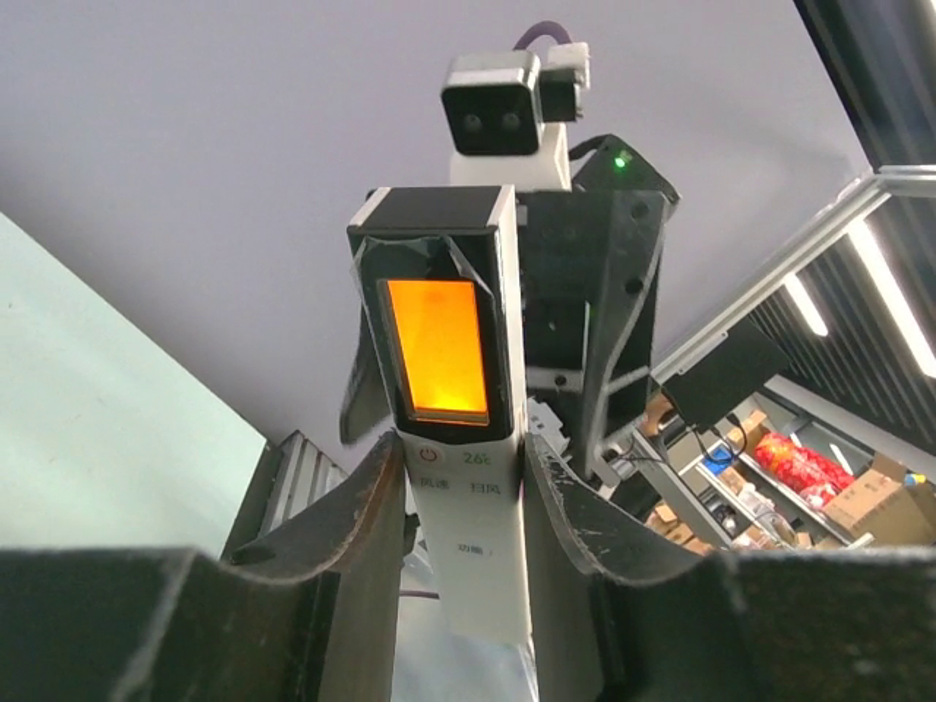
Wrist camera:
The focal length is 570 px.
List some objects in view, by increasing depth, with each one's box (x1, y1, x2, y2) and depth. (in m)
black monitor: [663, 319, 788, 431], 1.014 m
cardboard box: [823, 469, 936, 546], 3.555 m
red plastic bag: [755, 433, 854, 494], 4.034 m
cardboard box: [718, 467, 747, 494], 4.221 m
cardboard box: [725, 411, 769, 456], 4.230 m

